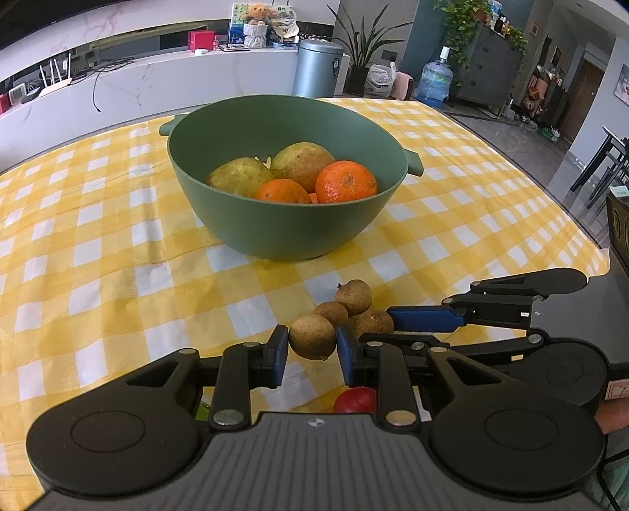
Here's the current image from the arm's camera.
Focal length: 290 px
Camera-to-small red round fruit at [354, 399] range, in mm?
153 mm
Give me the range from the camera to the yellow-and-white checked tablecloth at [118, 251]. In mm, please.
211 mm
Which of the surface at [420, 144] and the surface at [348, 248] is the camera farther from?
The surface at [420, 144]
Please report the distance between the lens and the surface at [476, 105]. In mm, please.
2672 mm
What's the camera's distance to the surface at [339, 253], in mm?
251 mm
At what distance from the camera does the surface at [191, 171] appear, in mm?
222 mm
